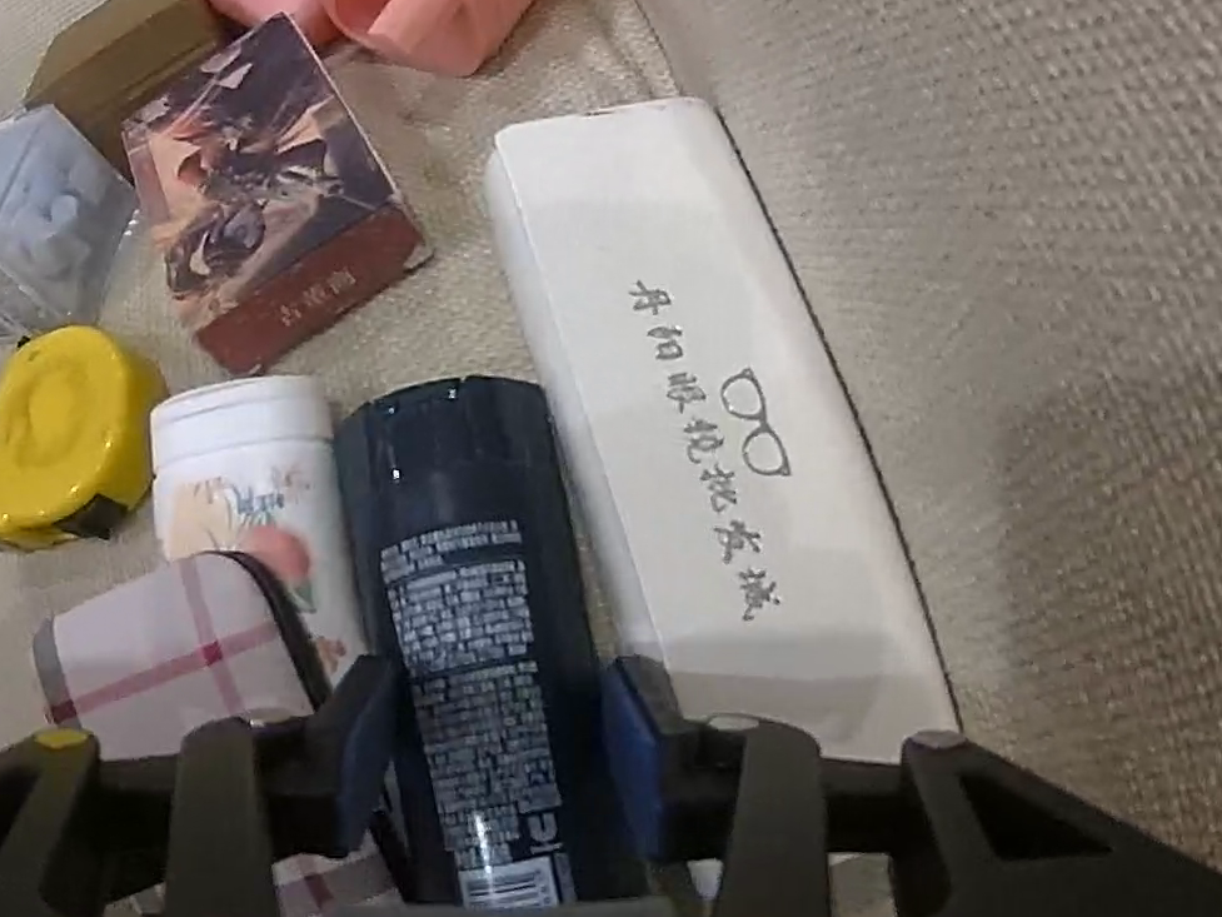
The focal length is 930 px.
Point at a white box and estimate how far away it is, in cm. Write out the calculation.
Pixel: (703, 414)
Opposite edges: (574, 486), (843, 394)
Size in pixels = sqrt((843 - 574)^2 + (486 - 394)^2) = 284 px
True size ≈ 5.3 cm
Distance = focal length * true size / size in pixels = 930 * 5.3 / 284 = 17.4 cm
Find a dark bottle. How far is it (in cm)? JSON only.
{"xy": [469, 601], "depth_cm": 15.9}
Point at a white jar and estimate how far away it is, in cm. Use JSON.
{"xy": [253, 476], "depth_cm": 18.0}
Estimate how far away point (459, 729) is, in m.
0.15
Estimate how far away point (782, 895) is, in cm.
6.3
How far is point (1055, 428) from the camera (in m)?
0.11
